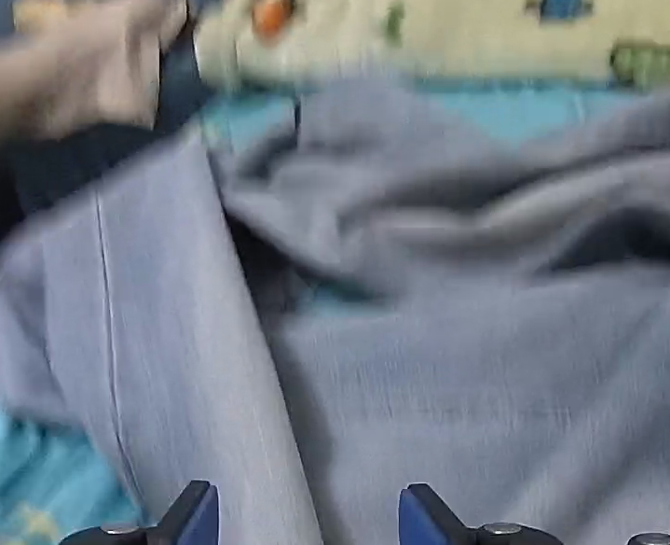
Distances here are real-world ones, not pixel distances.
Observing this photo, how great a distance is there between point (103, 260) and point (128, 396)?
7.1 cm

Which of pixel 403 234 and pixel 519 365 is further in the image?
pixel 403 234

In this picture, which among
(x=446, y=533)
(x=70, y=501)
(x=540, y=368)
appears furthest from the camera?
(x=70, y=501)

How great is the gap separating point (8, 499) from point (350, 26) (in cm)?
50.3

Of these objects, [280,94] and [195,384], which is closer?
[195,384]

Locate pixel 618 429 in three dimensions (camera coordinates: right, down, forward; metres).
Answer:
(0.091, 0.049, 0.206)

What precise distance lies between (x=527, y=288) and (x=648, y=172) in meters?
0.116

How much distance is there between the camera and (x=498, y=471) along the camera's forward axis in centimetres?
22.1

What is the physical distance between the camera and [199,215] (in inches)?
13.89

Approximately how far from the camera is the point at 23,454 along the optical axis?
0.315 meters

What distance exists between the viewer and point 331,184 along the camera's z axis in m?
0.390

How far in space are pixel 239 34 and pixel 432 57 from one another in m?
0.214

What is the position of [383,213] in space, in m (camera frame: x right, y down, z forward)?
(0.026, -0.031, 0.367)

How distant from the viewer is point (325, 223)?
344 millimetres

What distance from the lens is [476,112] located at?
529mm

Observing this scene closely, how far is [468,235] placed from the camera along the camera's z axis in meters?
0.334

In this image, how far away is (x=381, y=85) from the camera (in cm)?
44.6

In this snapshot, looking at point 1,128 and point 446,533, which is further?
point 1,128

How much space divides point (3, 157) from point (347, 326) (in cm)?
88.9

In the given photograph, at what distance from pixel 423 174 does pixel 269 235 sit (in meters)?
0.094

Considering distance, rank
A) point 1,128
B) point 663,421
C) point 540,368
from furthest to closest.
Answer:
point 1,128, point 540,368, point 663,421

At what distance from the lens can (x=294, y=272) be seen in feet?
1.180

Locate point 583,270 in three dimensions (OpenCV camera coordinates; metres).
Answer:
(0.111, -0.002, 0.297)
